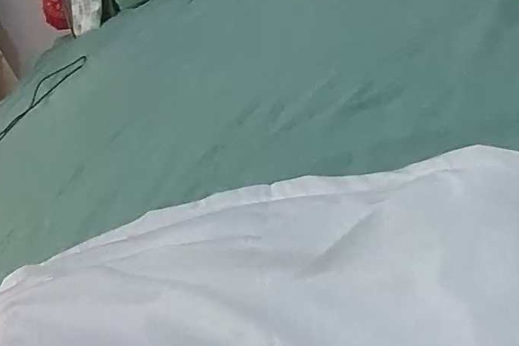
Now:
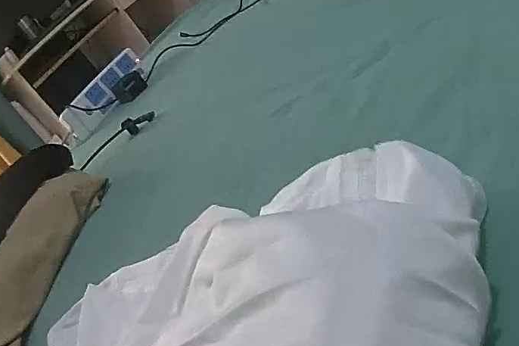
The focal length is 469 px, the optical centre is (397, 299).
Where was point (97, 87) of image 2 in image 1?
out of view
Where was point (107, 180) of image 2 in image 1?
out of view
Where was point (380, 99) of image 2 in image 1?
[57, 229]
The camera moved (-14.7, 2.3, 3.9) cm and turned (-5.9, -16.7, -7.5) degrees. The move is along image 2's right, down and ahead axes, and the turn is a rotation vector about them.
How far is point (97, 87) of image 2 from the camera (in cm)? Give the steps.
Match in image 1: out of view, so can't triangulate
Depth ≈ 64.4 cm
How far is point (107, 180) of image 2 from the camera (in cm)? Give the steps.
Match in image 1: out of view, so can't triangulate
Depth ≈ 45.3 cm
